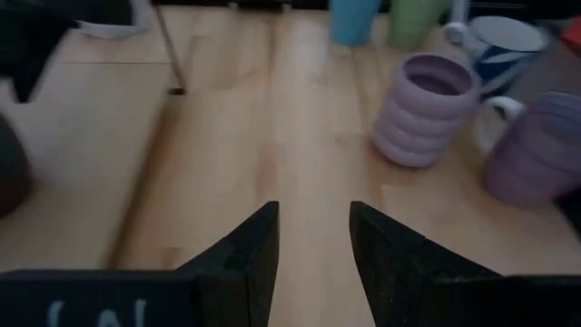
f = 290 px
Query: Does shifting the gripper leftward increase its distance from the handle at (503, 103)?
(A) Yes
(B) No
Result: (A) Yes
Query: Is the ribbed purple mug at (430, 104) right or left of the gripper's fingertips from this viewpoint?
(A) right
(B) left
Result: (A) right
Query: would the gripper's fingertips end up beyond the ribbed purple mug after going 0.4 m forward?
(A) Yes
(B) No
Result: (A) Yes
